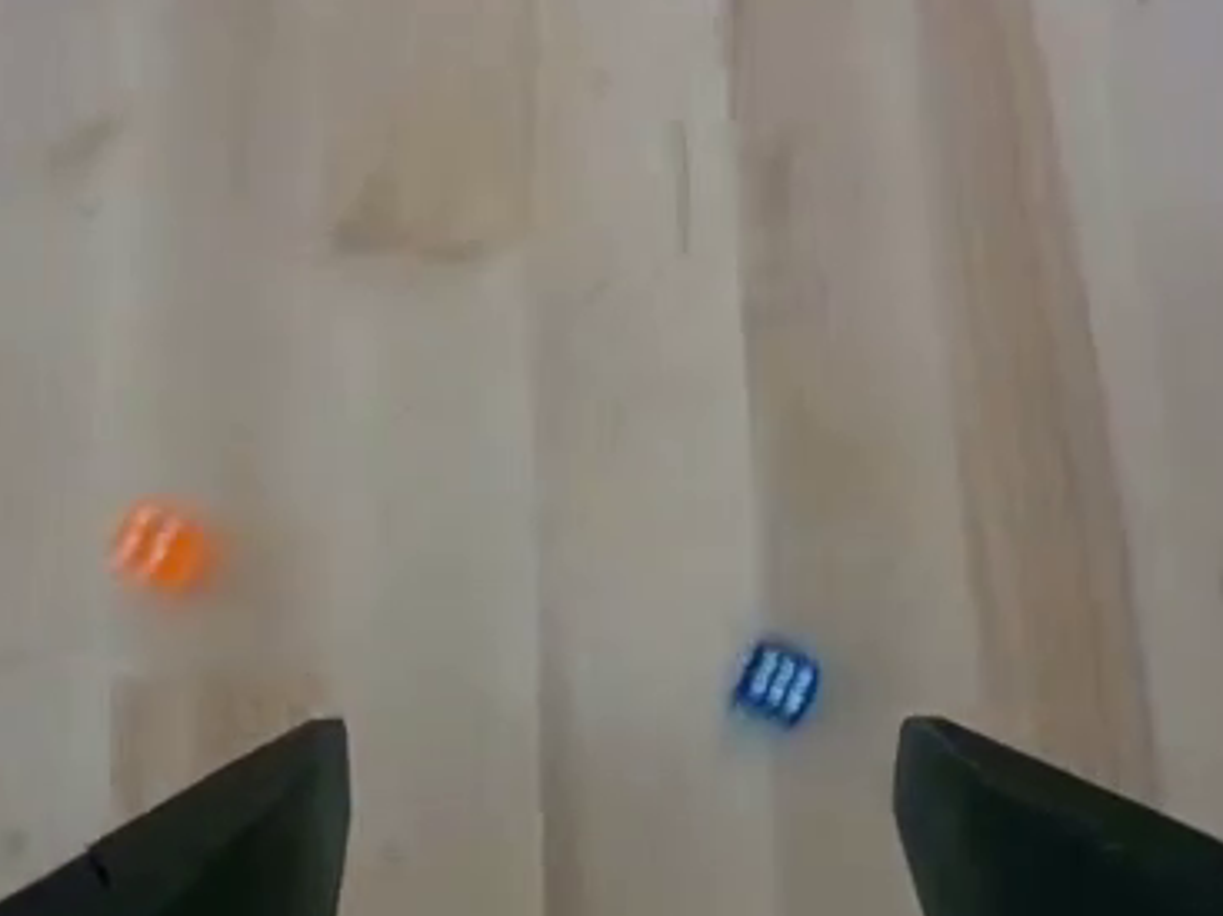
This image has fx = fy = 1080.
Q: Which 3D move takes the tiny orange die at <161, 551> to the tiny translucent blue die at <781, 684>, stated as camera left/right, up/down and forward/back distances?
A: 12.8 centimeters right, 2.7 centimeters down, 0.6 centimeters back
Q: Looking at this image, is the tiny orange die at <161, 551> too wide for a gripper whose fingers open to 5 centimeters?
A: No
